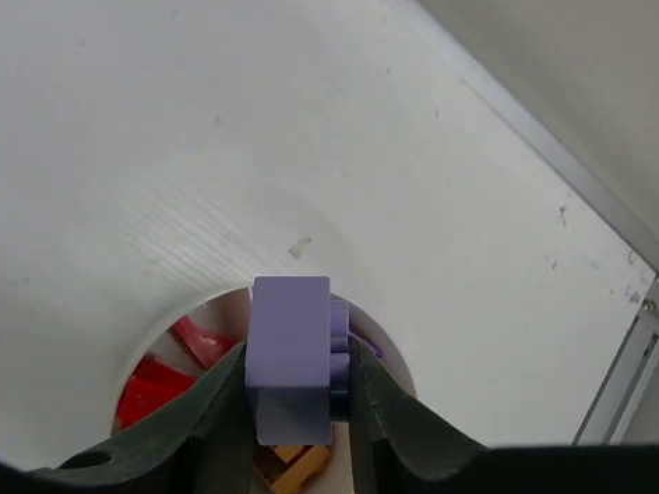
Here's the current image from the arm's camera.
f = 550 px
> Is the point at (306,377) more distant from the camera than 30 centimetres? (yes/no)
no
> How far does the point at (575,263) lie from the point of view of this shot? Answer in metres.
0.44 metres
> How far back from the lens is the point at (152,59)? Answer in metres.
0.33 metres
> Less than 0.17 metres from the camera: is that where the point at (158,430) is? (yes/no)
yes
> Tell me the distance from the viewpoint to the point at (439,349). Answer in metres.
0.39 metres
